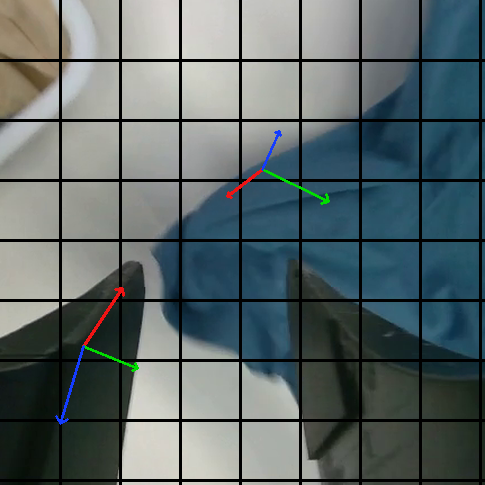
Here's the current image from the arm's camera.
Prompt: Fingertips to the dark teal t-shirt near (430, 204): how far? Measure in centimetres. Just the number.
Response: 24.3

